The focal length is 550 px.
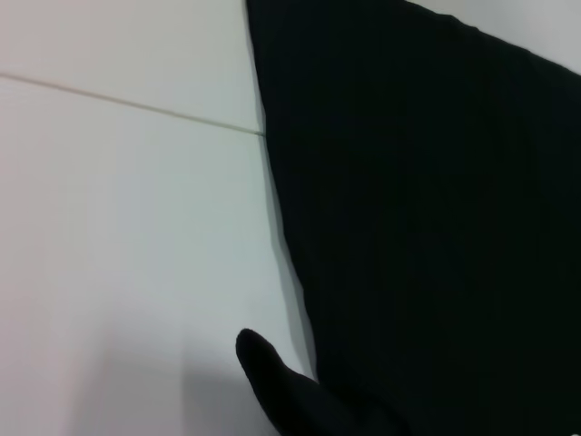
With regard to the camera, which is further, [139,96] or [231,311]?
[139,96]

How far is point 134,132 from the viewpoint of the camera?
319 mm

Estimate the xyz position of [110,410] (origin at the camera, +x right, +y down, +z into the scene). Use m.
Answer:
(-0.071, 0.076, 0.226)

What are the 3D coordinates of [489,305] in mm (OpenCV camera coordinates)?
(130, 53, 354)

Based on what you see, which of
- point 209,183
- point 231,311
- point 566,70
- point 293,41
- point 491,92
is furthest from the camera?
point 566,70

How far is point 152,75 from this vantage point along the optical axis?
1.155ft

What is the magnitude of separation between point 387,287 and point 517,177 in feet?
0.716

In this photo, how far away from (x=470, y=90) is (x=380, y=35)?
0.332 ft

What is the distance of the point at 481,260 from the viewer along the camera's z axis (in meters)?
0.380

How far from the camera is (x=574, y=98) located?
62.6cm

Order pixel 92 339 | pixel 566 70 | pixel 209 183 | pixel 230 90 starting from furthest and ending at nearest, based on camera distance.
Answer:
pixel 566 70 > pixel 230 90 > pixel 209 183 > pixel 92 339

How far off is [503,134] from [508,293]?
0.633 feet

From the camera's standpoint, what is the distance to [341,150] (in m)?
0.385

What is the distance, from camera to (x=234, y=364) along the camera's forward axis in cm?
26.0

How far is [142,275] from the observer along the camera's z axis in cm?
26.8

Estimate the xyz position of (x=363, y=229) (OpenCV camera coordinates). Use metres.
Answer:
(0.049, 0.005, 0.344)

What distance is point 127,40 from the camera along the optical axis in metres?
0.361

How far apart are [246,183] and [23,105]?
5.01 inches

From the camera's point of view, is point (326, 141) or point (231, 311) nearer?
point (231, 311)

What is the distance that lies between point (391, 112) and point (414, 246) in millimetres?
140

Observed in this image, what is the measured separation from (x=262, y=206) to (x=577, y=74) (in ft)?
1.756

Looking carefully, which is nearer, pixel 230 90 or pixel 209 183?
pixel 209 183

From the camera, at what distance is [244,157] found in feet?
1.139
